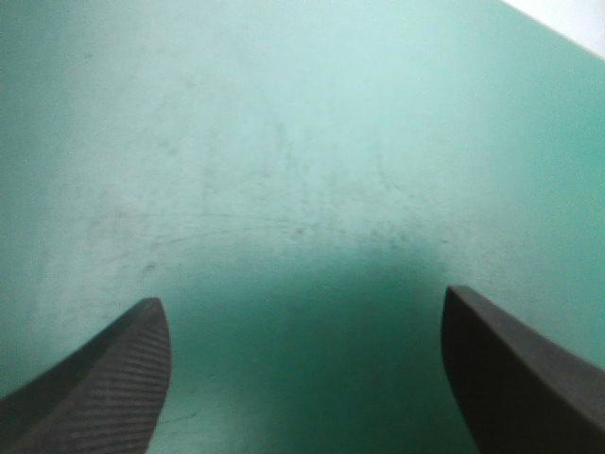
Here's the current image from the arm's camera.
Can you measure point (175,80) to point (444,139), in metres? about 0.248 meters
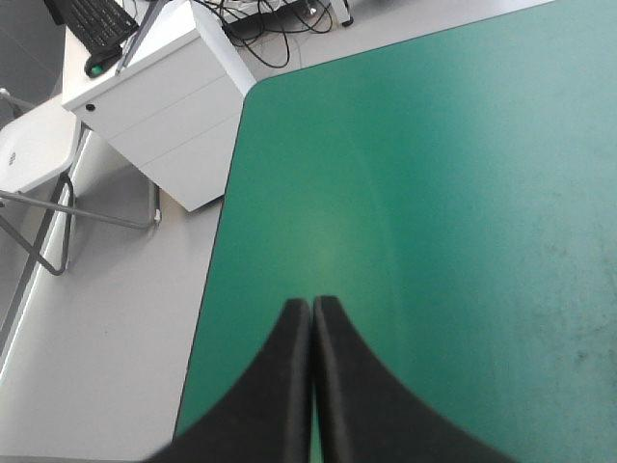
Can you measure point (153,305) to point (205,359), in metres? about 1.494 meters
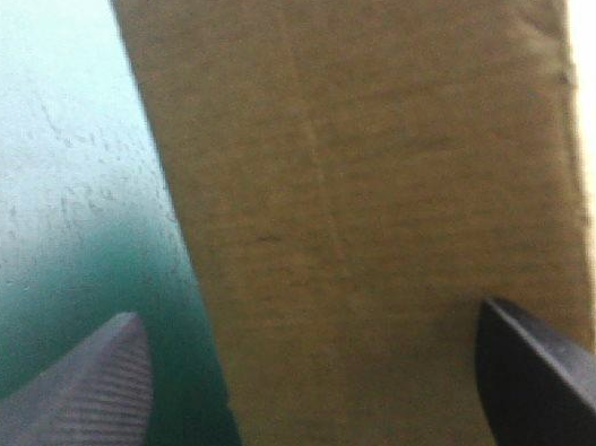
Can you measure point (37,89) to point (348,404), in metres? about 0.329 meters
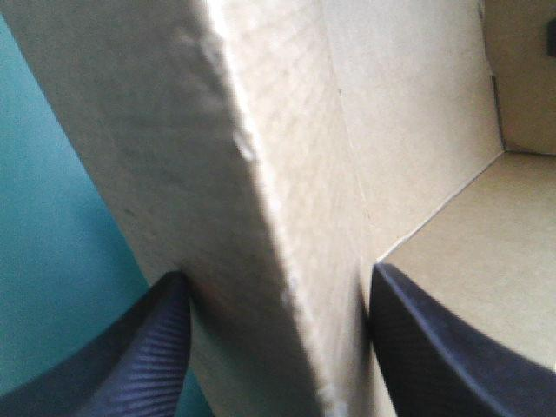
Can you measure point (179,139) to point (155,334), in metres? about 0.040 meters
